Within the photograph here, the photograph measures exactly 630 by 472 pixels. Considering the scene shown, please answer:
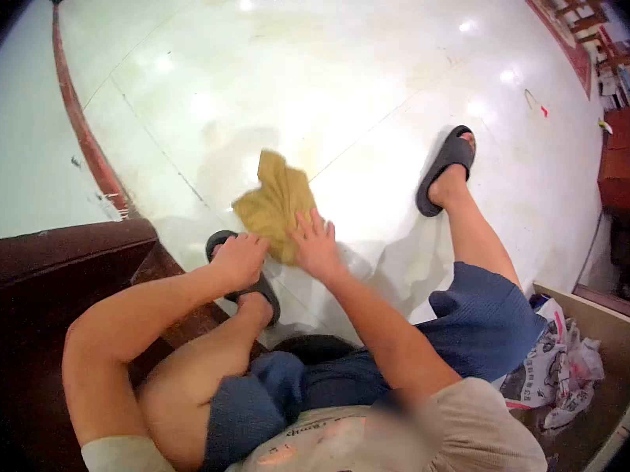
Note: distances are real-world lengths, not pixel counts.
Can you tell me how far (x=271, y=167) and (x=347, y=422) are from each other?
20.18 inches

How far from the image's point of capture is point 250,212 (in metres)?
0.54

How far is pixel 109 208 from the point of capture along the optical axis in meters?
0.42

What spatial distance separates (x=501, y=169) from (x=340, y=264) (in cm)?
60.7

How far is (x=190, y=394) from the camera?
20.6cm

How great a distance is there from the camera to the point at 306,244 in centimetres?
52.0

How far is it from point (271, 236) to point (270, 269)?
84mm

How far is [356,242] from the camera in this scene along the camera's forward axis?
603 mm

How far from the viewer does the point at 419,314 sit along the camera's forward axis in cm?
61.3

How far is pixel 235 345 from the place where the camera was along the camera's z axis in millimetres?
353

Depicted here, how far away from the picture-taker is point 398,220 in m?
0.59

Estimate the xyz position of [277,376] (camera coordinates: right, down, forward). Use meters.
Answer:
(-0.059, 0.217, 0.325)

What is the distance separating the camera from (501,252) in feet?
1.13

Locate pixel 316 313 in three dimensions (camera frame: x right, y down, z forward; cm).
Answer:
(0.4, 19.6, 59.5)

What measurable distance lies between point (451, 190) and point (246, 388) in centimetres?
56.7

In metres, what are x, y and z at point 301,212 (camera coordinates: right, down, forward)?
(-0.031, -0.054, 0.551)
